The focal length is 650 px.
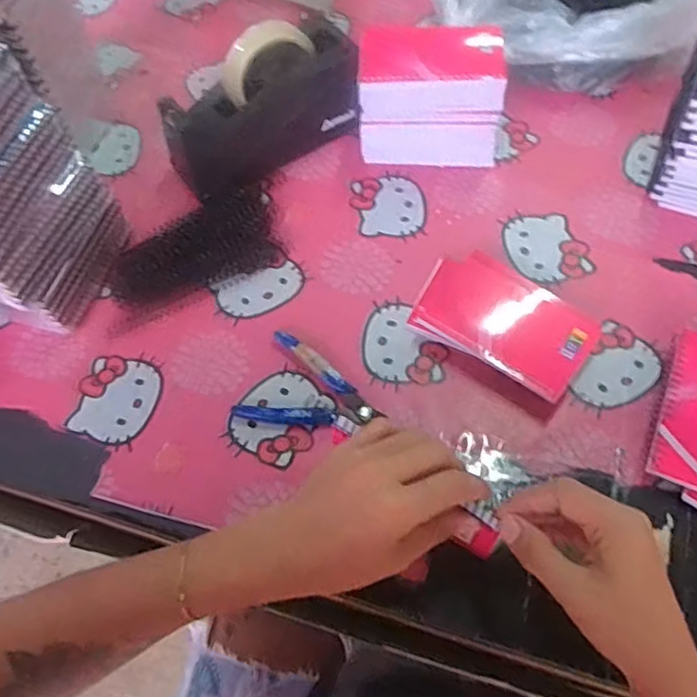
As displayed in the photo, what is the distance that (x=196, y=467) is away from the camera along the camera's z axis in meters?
0.52

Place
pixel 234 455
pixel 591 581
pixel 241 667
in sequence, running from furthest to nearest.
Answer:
pixel 241 667, pixel 234 455, pixel 591 581

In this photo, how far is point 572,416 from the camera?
1.726 feet

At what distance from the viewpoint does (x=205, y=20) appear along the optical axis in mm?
828

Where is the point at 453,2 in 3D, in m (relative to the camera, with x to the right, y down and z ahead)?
(0.114, -0.378, 0.707)

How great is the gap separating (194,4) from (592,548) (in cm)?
81.1

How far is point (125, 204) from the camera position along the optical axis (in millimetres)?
673

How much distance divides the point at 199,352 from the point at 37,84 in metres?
0.30

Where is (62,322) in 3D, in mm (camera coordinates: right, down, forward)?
(-260, -24, 587)

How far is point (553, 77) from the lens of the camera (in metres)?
0.68

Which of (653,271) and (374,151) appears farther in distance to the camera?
(374,151)

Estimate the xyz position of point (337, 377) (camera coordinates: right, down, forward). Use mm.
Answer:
(-9, 24, 545)

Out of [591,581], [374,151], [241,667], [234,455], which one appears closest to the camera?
[591,581]

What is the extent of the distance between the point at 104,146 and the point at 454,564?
56.7 centimetres

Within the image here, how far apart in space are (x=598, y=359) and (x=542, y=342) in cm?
5.5

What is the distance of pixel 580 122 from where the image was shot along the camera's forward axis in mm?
694

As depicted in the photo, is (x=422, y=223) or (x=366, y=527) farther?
(x=422, y=223)

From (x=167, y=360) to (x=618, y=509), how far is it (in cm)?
38.5

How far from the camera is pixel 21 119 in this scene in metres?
0.48

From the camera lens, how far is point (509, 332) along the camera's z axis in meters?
0.54

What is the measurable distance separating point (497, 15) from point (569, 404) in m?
0.42

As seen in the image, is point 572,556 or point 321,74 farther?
point 321,74

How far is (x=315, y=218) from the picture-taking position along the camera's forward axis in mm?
643
